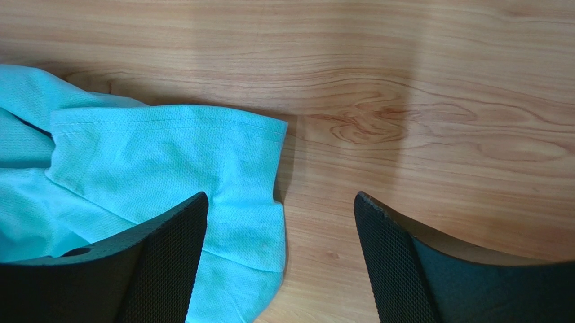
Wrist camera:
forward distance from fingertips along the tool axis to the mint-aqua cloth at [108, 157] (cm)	5.3
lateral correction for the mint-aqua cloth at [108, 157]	left
